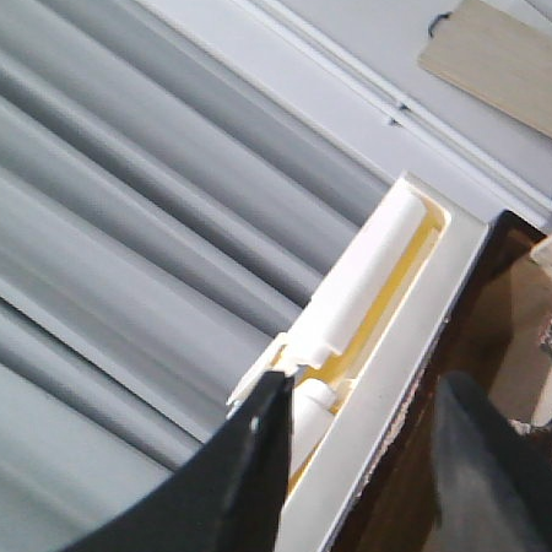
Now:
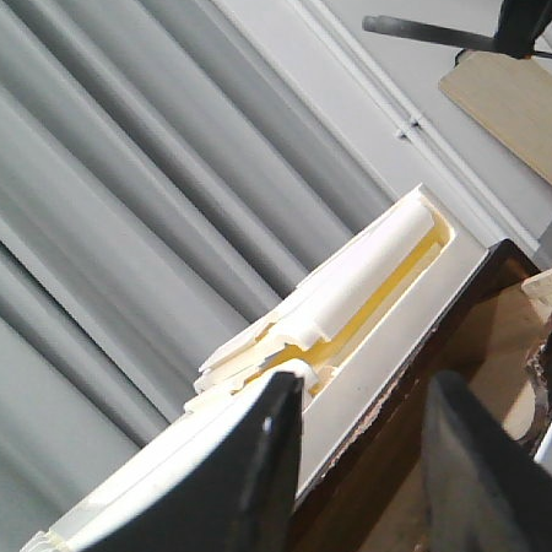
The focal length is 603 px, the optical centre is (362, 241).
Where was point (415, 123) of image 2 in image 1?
[402, 106]
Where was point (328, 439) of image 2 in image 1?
[357, 455]
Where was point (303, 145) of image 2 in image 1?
[295, 152]
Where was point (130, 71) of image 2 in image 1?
[110, 117]
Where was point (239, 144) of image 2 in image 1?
[232, 165]
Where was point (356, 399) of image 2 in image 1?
[379, 408]
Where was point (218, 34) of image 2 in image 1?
[189, 62]
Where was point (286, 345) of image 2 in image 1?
[299, 366]
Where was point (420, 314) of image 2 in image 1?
[429, 307]
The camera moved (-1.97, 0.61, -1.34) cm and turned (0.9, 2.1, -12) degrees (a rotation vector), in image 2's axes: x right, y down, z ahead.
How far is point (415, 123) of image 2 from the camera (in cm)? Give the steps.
Match in image 1: (402, 106)
Lens distortion: small
With the camera's turn undone = (402, 106) rotated by (-0.9, -2.1, 12) degrees = (406, 125)
Shift in x = 406 - 415 = -9 px, too small to triangulate
Depth ≈ 121.1 cm
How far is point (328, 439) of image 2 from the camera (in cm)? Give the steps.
Match in image 1: (357, 455)
Lens distortion: small
With the camera's turn undone = (357, 455) rotated by (-0.9, -2.1, 12) degrees = (289, 458)
Shift in x = 289 - 328 = -39 px
Pixels from centre = 289 - 362 = -73 px
Depth = (focal length · move right - pixels from centre · move ahead) / shift = (603 · (-1.97) - (-73) · (-1.34)) / (-39) = (-1187.91 - 97.82) / (-39) = -1285.73 / (-39) = 33.0 cm
